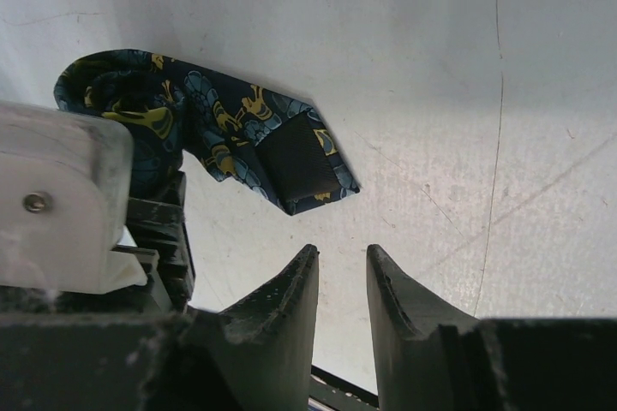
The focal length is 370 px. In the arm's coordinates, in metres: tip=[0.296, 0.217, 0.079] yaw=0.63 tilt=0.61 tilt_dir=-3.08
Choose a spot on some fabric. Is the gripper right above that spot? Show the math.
Fabric: at (188, 109)
Where the gripper would land: (408, 176)
Offset right in the image: about -0.146 m
Offset up in the image: about 0.020 m
Image right, in the arm's axes = (cos(yaw), sin(yaw)) = (cos(0.63), sin(0.63)) = (0.808, 0.589)
Image up, in the arm's axes = (-sin(yaw), cos(yaw)) = (-0.589, 0.808)
Move = offset right * image right + offset up * image up = -0.146 * (0.808, 0.589) + 0.020 * (-0.589, 0.808) = (-0.130, -0.070) m
Goal = tip + move = (0.296, 0.217) + (-0.130, -0.070) = (0.166, 0.147) m
Distance to move = sqrt((-0.130)^2 + (-0.070)^2) = 0.148 m
Lined up (within 0.02 m)? 0.148 >= 0.02, so no
